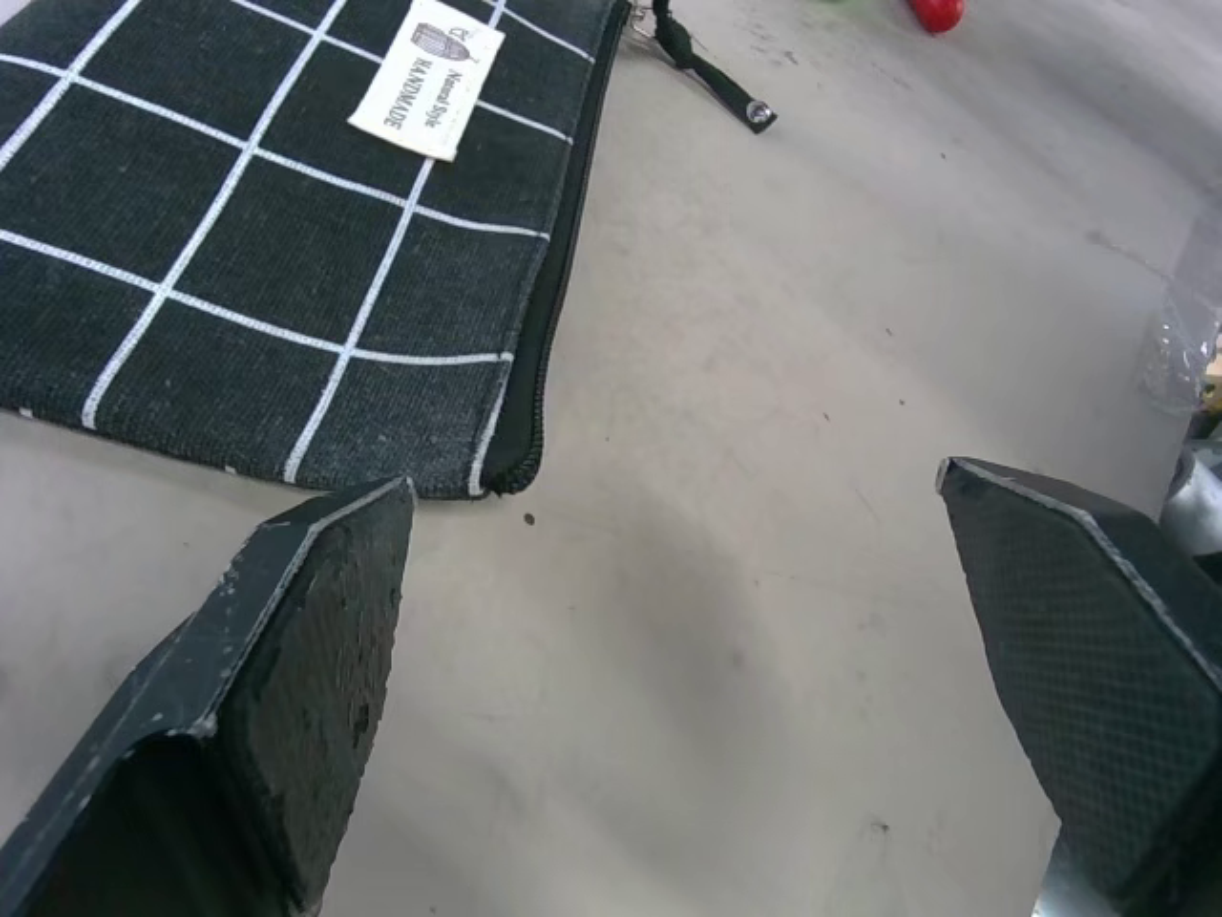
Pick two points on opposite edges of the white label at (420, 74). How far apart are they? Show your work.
Real size ≈ 2.2 cm
Edges: (385, 59), (476, 99)
Size in the image = √((476 - 385)² + (99 - 59)²) = 99 px
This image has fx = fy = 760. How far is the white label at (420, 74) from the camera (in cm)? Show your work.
Distance from the camera = focal length × real size / size in the image = 760 × 2.2 / 99 = 16.9 cm
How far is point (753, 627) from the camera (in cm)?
13.8
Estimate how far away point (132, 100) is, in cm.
14.1
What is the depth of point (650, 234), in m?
0.18
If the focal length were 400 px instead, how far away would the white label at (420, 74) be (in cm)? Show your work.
Distance from the camera = focal length × real size / size in the image = 400 × 2.2 / 99 = 8.9 cm
